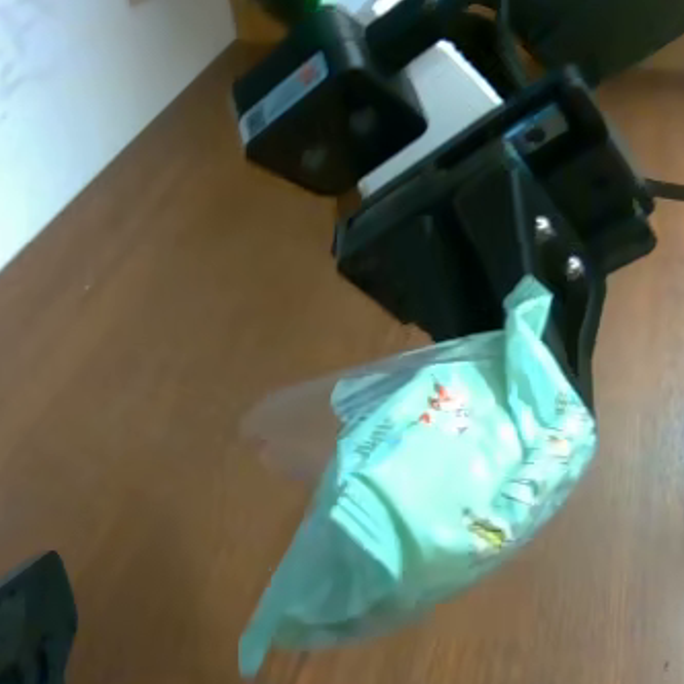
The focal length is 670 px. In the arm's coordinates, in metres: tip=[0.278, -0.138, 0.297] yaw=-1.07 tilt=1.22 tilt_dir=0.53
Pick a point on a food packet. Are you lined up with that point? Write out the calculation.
Food packet: at (465, 448)
Going straight down, the gripper lands: below the picture
Offset right in the picture ≈ 0.012 m
Offset up in the picture ≈ 0.041 m
Picture right, in the arm's axes = (cos(yaw), sin(yaw)) = (cos(-1.07), sin(-1.07)) = (0.480, -0.877)
Picture up, in the arm's axes = (-sin(yaw), cos(yaw)) = (0.877, 0.480)
Move = offset right × picture right + offset up × picture up = 0.012 × (0.480, -0.877) + 0.041 × (0.877, 0.480) = (0.042, 0.009) m
New position = tip + move = (0.278, -0.138) + (0.042, 0.009) = (0.320, -0.129) m
Distance to move = √(0.042² + 0.009²) = 0.043 m
Lined up (within 0.02 m)? 0.043 ≥ 0.02, so no
